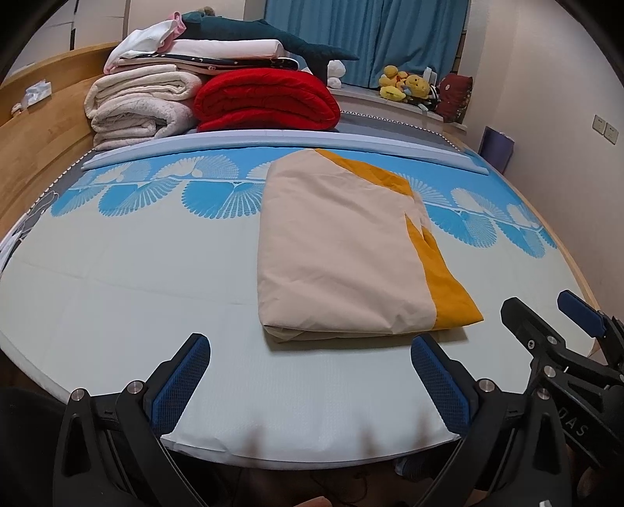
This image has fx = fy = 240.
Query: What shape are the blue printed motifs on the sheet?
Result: Fan or scallop shapes
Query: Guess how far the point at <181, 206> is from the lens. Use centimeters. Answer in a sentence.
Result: In camera coordinates, the point at <181, 206> has a depth of 45.8 cm.
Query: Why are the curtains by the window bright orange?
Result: The curtains aren't orange; they are blue.
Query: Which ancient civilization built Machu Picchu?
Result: Machu Picchu was built by the Inca civilization in the 15th century.
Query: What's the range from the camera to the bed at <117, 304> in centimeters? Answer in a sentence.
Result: The depth of the bed at <117, 304> is 28.3 cm.
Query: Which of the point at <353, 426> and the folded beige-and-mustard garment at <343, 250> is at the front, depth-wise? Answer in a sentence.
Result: Between the folded beige-and-mustard garment at <343, 250> and the point at <353, 426>, the nearer to the camera turns out to be the point at <353, 426>.
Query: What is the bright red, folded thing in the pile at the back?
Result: A folded blanket or quilt
